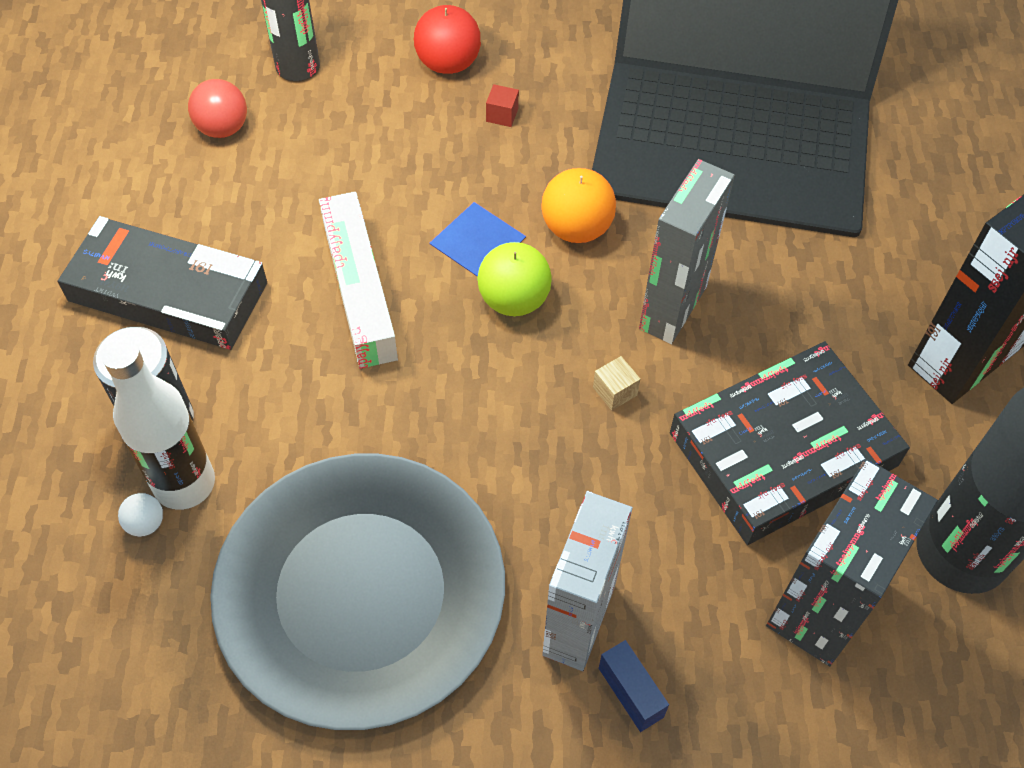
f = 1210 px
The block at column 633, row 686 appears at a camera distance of one hundred three centimetres.
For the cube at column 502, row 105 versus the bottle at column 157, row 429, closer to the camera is the bottle.
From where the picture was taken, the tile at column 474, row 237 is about one hundred thirty-two centimetres away.
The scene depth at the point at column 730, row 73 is one hundred forty-three centimetres.
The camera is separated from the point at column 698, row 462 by one hundred sixteen centimetres.
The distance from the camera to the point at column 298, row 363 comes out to one hundred twenty-four centimetres.
